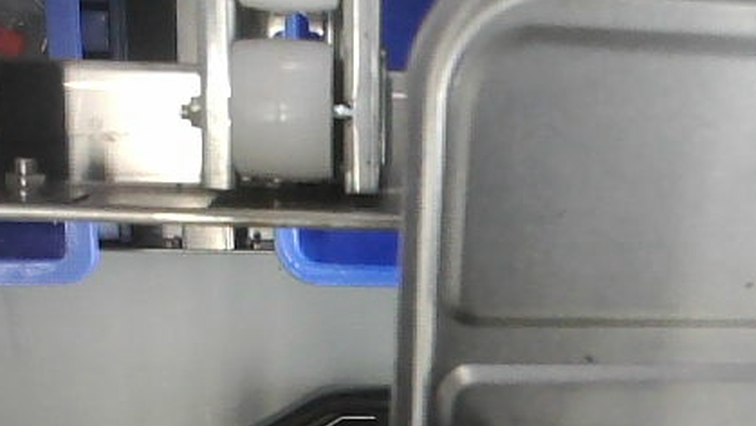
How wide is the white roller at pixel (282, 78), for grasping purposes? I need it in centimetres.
2.4 centimetres.

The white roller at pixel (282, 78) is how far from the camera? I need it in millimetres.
214 millimetres.

